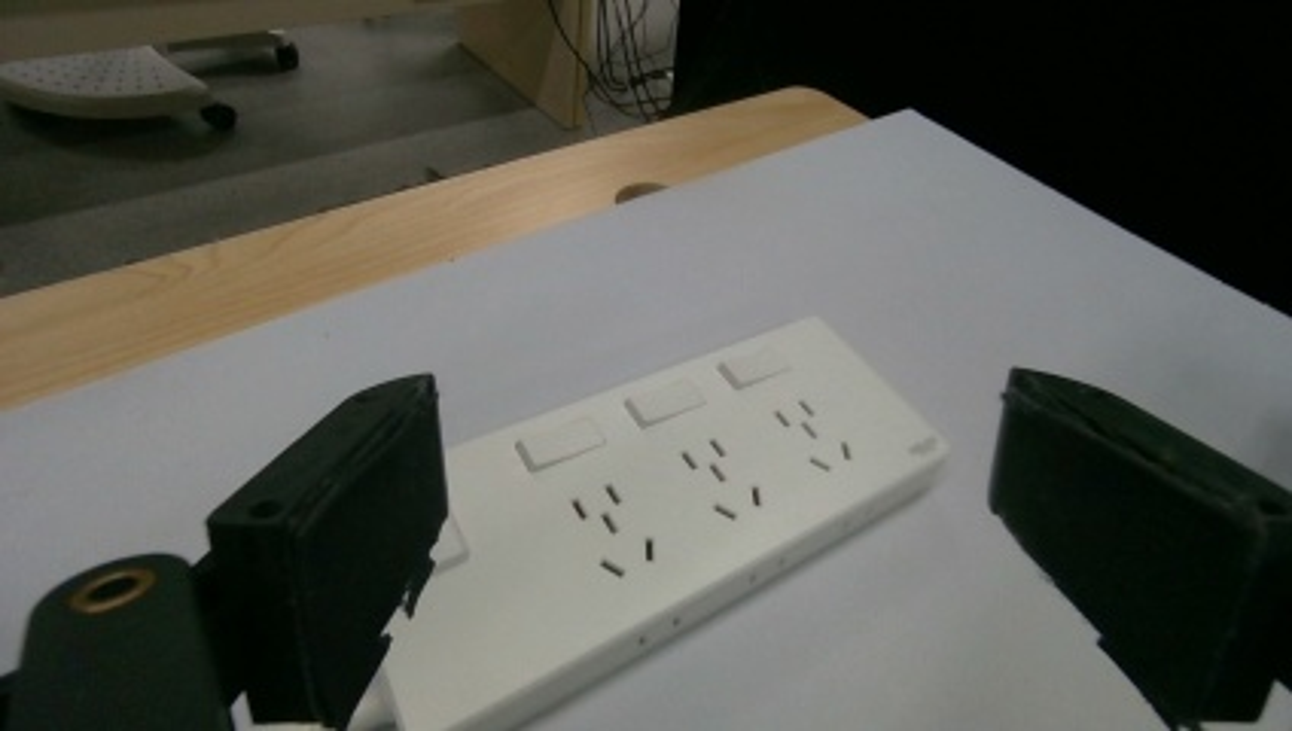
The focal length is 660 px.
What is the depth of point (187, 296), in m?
0.321
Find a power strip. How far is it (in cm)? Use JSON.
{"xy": [647, 497], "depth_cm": 22.4}
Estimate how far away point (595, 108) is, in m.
1.777
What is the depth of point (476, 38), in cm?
191.4
